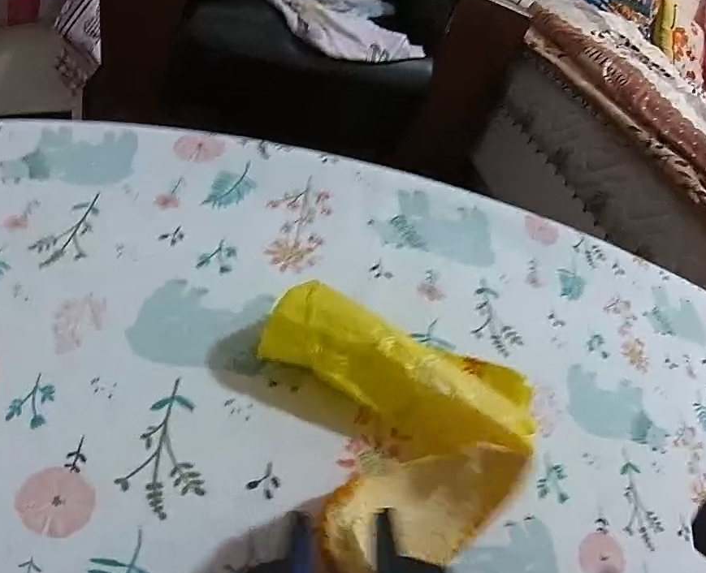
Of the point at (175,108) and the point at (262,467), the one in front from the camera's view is the point at (262,467).
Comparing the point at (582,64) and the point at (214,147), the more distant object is the point at (582,64).
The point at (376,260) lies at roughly 9 inches from the camera.
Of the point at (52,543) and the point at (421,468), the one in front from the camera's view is the point at (52,543).
